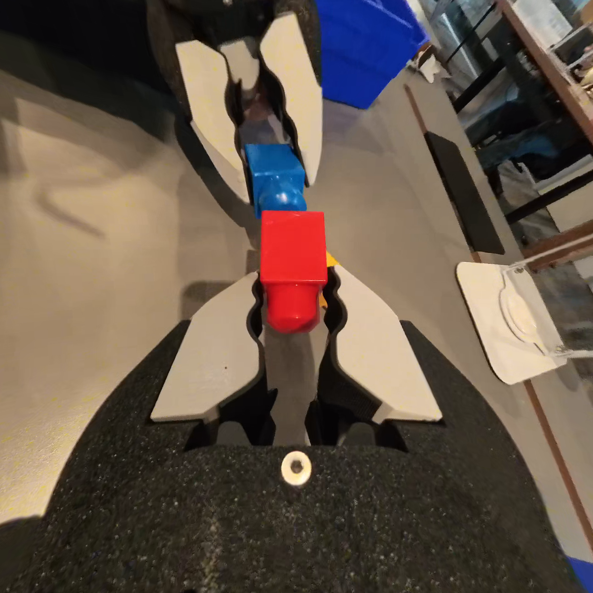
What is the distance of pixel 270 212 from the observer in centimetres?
12.4

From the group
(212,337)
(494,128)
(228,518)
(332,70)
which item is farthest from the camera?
(494,128)

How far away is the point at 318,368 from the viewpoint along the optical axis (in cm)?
20.6

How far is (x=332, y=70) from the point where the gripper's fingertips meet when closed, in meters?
0.33

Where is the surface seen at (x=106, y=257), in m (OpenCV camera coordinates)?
(-0.126, -0.026, 0.166)

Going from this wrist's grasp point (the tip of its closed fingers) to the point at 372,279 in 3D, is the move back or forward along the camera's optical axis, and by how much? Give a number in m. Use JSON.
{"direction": "forward", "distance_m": 0.129}

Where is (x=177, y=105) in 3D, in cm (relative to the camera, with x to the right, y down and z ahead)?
(-11.2, -17.9, 23.3)

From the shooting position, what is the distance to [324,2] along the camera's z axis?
24.4 cm

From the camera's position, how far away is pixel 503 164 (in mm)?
2759

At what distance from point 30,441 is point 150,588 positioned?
0.14 meters

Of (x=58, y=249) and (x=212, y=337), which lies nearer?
(x=212, y=337)

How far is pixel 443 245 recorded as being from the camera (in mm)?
358

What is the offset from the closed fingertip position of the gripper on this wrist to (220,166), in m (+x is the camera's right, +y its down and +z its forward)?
(-0.048, -0.071, 0.016)

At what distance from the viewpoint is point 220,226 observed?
21.1cm

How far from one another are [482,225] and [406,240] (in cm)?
22.2

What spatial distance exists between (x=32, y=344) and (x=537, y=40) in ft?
7.48

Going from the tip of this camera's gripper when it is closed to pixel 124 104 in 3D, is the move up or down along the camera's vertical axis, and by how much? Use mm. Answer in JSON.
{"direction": "up", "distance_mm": 150}

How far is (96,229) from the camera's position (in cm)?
16.9

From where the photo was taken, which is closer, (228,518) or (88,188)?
(228,518)

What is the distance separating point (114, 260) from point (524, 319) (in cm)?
50.1

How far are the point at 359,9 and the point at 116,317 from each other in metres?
0.37

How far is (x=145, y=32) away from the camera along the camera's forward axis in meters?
0.20

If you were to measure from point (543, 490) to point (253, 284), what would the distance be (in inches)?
15.83

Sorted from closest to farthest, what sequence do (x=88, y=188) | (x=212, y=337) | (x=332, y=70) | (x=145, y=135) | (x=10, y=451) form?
(x=212, y=337) < (x=10, y=451) < (x=88, y=188) < (x=145, y=135) < (x=332, y=70)

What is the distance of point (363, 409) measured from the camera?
0.06 m

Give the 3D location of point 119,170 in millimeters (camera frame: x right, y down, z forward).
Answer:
(-135, -96, 189)
